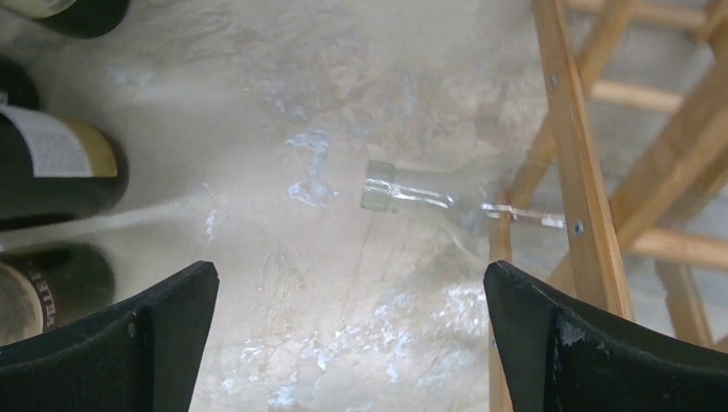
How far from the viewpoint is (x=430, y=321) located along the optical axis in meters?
0.347

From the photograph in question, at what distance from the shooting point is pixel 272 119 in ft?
1.122

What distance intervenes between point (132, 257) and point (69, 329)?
28.9 cm

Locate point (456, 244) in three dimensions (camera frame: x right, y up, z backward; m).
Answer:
(0.070, -0.029, -0.344)

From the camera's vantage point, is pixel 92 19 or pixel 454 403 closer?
pixel 92 19

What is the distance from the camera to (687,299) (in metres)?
0.318

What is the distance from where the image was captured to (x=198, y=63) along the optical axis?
1.118 ft

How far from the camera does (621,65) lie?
1.091ft

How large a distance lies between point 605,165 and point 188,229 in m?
0.317

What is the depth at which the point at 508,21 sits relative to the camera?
334 mm

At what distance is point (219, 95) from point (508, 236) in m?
0.240

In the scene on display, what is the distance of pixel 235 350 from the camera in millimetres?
353

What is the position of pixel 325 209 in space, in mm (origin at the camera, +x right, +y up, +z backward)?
(-29, -3, -345)

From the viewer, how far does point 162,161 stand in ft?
1.133

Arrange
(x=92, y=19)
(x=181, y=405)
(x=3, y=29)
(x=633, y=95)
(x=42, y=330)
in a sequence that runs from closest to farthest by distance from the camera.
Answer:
(x=181, y=405) → (x=633, y=95) → (x=42, y=330) → (x=92, y=19) → (x=3, y=29)

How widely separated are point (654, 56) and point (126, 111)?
39.2cm

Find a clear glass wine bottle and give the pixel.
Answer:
(406, 193)

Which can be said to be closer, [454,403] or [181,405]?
[181,405]
